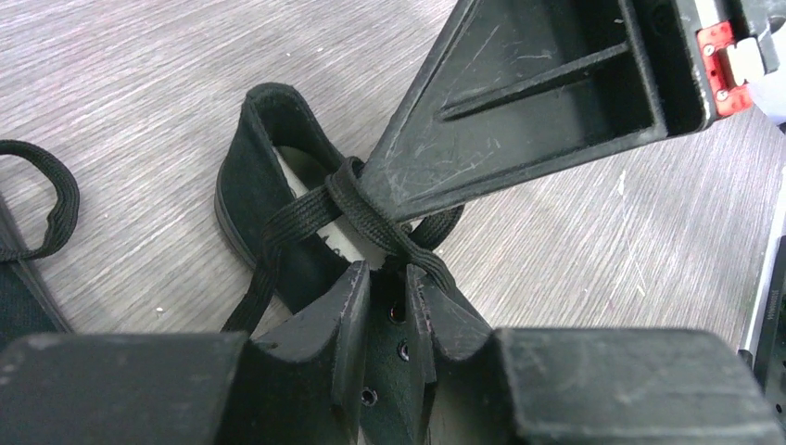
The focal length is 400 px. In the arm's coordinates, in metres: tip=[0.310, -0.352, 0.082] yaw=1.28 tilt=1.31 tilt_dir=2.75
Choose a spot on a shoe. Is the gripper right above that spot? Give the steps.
Shoe: pixel (31, 315)
Where the gripper would land: (383, 273)
Error right in the picture ~ -0.115 m
Error up in the picture ~ -0.018 m
Picture right, in the arm's axes = (cos(yaw), sin(yaw)) = (cos(1.28), sin(1.28)) = (0.287, 0.958)
Picture up, in the arm's axes = (-sin(yaw), cos(yaw)) = (-0.958, 0.287)
Move = error right * picture right + error up * picture up = -0.115 * (0.287, 0.958) + (-0.018) * (-0.958, 0.287) = (-0.016, -0.115) m
Goal = tip + move = (0.310, -0.352) + (-0.016, -0.115) = (0.294, -0.467) m
Distance to move = sqrt((-0.016)**2 + (-0.115)**2) = 0.116 m
Lined up (within 0.02 m)? 0.116 >= 0.02, so no
